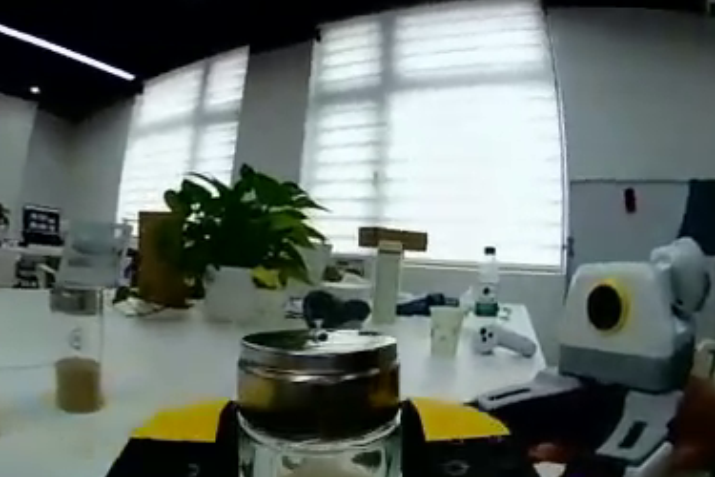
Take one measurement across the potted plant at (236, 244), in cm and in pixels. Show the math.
Actual span ~ 32.0 cm
Opposite edges: (175, 256), (316, 230)
Apparent span = sqrt((316 - 175)**2 + (256 - 230)**2) = 143 px
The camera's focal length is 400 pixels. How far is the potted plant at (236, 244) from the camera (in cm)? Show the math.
Distance = focal length * actual span / apparent span = 400 * 32.0 / 143 = 89.5 cm
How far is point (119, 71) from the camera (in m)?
3.419
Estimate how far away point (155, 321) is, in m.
0.798
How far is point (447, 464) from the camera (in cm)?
7.0
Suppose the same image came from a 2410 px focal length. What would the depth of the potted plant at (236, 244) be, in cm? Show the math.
Distance = focal length * actual span / apparent span = 2410 * 32.0 / 143 = 539.3 cm
